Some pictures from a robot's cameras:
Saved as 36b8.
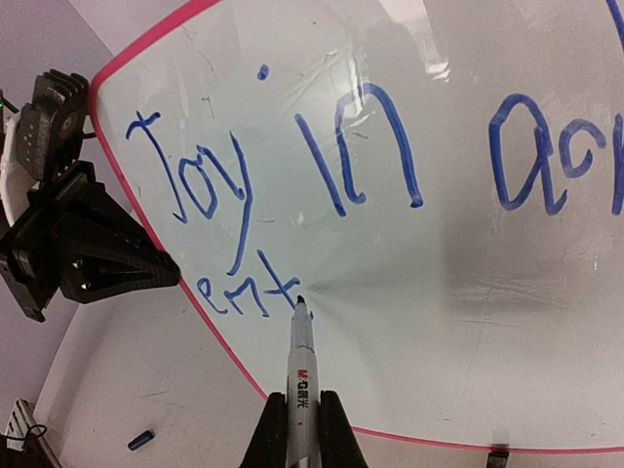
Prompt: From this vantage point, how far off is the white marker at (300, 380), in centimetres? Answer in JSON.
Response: {"result_cm": 10.3}

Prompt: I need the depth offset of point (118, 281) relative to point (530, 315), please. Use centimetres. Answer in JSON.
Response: {"result_cm": 8.1}

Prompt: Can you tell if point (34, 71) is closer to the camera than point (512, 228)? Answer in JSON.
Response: {"result": false}

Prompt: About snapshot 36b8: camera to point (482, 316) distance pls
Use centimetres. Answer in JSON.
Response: {"result_cm": 12.3}

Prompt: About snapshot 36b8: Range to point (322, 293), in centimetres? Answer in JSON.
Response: {"result_cm": 15.2}

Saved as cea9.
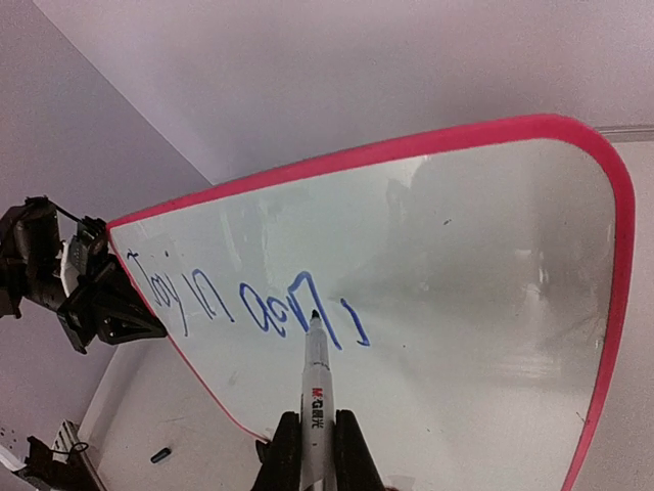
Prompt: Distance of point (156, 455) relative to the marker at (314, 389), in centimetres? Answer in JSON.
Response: {"result_cm": 51.6}

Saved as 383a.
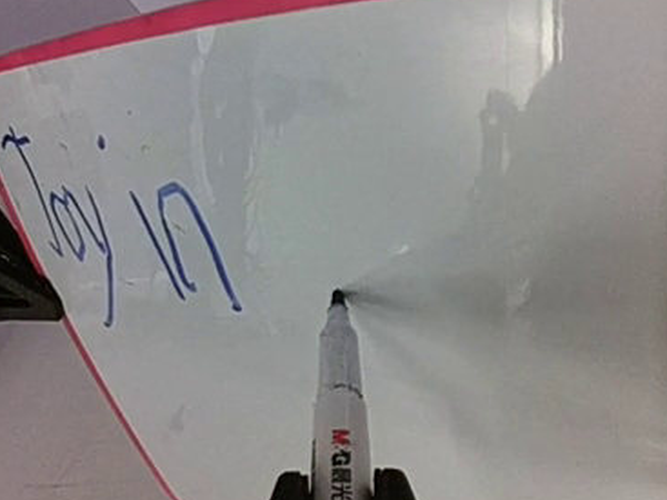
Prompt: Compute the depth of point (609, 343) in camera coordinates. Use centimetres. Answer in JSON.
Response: {"result_cm": 11.7}

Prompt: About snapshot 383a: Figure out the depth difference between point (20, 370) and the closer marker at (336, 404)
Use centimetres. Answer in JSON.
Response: {"result_cm": 45.3}

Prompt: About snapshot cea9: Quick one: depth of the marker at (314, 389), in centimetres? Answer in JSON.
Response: {"result_cm": 9.9}

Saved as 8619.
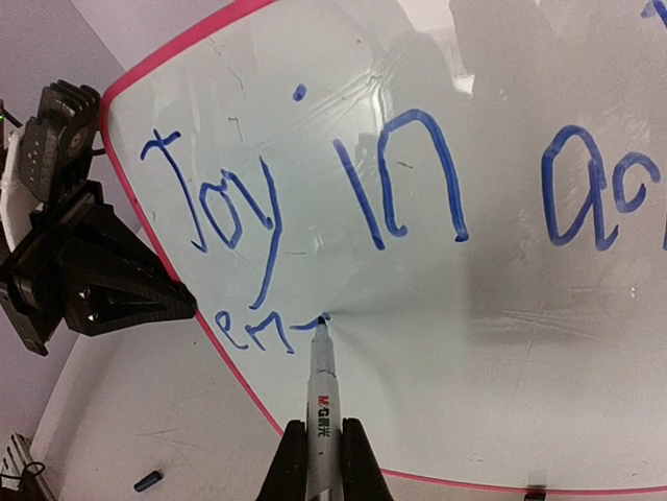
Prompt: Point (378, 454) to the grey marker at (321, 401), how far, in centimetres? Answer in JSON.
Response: {"result_cm": 14.5}

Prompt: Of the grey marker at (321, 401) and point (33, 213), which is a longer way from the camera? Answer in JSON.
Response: {"result": "point (33, 213)"}

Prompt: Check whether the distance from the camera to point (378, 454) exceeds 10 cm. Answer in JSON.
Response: {"result": true}

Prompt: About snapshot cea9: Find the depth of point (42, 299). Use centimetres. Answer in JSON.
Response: {"result_cm": 31.4}

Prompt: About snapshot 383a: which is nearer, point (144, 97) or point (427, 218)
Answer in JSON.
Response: {"result": "point (427, 218)"}

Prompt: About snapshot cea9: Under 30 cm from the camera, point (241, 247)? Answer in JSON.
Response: {"result": true}

